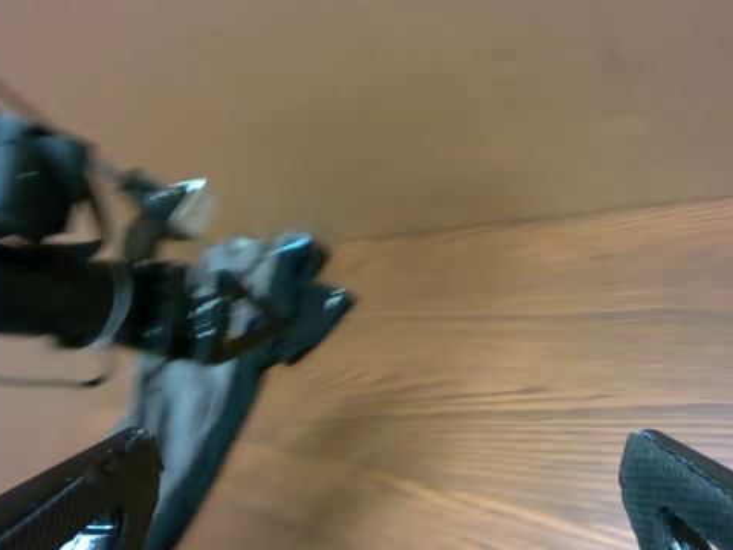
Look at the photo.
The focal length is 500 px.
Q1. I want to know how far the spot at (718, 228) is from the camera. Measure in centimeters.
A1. roughly 51.5 centimeters

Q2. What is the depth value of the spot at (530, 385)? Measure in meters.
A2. roughly 0.515 meters

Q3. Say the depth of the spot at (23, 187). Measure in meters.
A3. roughly 0.275 meters

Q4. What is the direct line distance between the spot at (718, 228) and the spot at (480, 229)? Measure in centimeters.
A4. roughly 29.9 centimeters

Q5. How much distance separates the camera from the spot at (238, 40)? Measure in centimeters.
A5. roughly 60.5 centimeters

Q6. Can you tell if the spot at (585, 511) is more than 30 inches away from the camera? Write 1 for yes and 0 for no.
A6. 0

